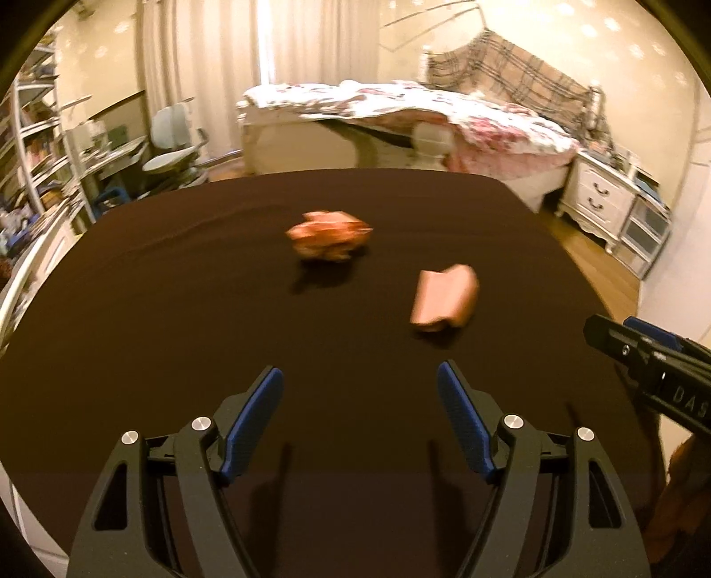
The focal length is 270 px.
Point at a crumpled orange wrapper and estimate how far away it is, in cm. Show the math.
Location: (329, 234)
Edge pixels: (327, 261), (330, 211)
Span in pixels = sqrt((330 - 327)**2 + (261 - 211)**2) = 50 px
Real span ~ 3.9 cm
Depth = focal length * real span / span in pixels = 270 * 3.9 / 50 = 21.1 cm
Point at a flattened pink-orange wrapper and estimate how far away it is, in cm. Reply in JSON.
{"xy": [445, 296], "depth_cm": 17.3}
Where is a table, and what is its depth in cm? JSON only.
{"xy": [178, 311], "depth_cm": 18.8}
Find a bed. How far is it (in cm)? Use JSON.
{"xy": [445, 120], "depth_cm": 46.5}
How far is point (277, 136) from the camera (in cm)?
125.9
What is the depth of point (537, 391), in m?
0.14
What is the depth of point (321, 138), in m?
0.89
